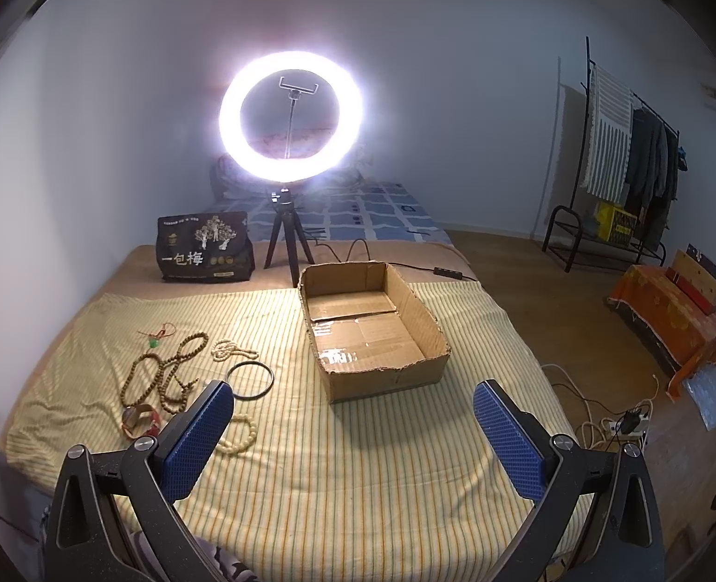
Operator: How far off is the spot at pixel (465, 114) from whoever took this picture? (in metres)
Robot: 1.52 metres.
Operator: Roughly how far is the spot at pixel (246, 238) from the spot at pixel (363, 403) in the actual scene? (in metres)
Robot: 0.43 metres.
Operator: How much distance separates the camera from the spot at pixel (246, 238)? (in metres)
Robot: 0.58 metres.
